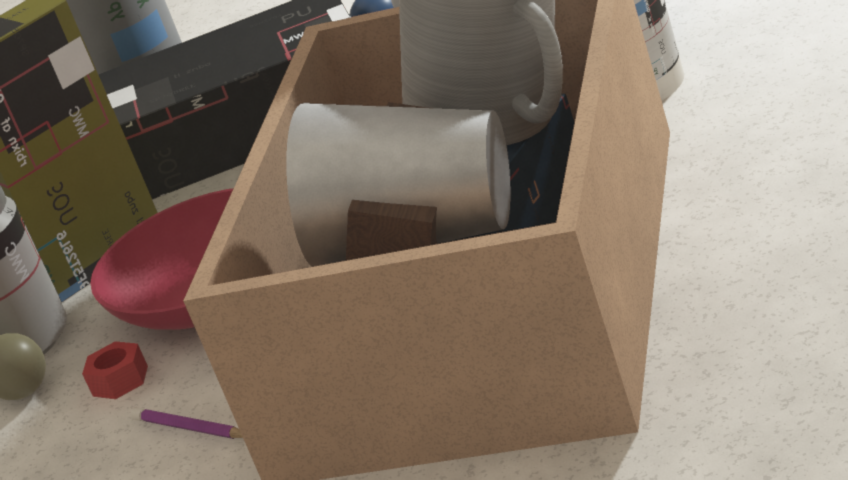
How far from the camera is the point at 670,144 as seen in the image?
1.233 meters

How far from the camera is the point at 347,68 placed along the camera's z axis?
124.5 cm

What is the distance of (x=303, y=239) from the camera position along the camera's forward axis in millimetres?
1040

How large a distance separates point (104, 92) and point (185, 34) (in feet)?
1.145

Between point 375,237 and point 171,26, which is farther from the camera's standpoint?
point 171,26

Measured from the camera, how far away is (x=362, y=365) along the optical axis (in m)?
1.001

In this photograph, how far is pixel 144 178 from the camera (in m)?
1.378

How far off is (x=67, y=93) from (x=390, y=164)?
32.4cm

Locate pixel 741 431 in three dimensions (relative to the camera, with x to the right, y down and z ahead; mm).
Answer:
(153, 92, 973)

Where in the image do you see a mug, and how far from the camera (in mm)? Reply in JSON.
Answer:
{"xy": [483, 59], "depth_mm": 1088}

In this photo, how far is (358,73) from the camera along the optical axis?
4.086 feet

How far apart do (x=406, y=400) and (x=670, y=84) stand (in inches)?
14.51

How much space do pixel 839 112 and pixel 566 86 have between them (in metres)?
0.163

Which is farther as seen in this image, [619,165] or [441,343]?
[619,165]

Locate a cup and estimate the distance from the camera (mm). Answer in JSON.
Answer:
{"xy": [394, 170], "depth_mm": 1025}

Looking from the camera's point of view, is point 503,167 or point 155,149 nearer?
point 503,167

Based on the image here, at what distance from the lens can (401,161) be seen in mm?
1025

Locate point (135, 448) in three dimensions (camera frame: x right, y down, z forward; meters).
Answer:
(-0.160, 0.116, 1.124)

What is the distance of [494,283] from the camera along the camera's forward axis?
3.157ft
